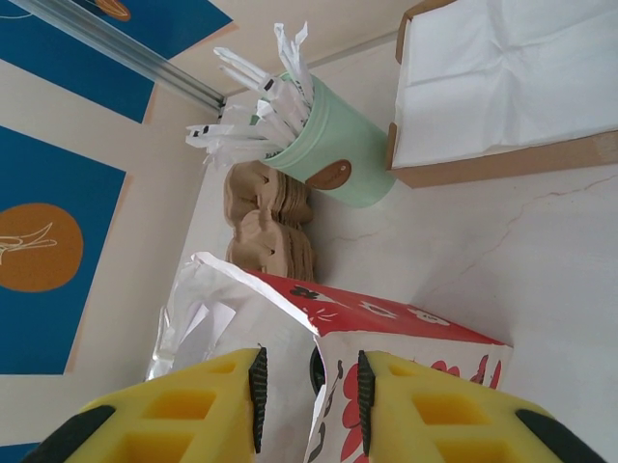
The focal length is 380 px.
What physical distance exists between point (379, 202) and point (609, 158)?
229mm

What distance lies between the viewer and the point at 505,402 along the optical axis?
0.217 feet

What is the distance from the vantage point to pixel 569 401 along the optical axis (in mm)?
291

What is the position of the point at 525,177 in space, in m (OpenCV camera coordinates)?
(0.208, -0.051, 0.358)

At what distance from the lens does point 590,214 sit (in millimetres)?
314

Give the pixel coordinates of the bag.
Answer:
(386, 323)

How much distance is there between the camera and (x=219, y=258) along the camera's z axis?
0.68 meters

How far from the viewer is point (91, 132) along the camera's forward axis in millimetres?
732

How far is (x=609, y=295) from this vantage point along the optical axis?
0.955ft

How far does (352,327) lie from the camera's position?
16.5 cm

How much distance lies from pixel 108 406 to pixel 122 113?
0.83 meters

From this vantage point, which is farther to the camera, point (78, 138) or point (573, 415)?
point (78, 138)

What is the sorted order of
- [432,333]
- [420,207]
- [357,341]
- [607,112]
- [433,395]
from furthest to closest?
1. [420,207]
2. [607,112]
3. [432,333]
4. [357,341]
5. [433,395]

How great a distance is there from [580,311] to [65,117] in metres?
0.83

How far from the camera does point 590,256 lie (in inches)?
12.07

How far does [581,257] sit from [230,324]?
0.29 metres

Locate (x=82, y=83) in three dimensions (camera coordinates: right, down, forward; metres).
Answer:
(-0.428, -0.283, 0.716)

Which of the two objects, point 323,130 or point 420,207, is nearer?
point 323,130
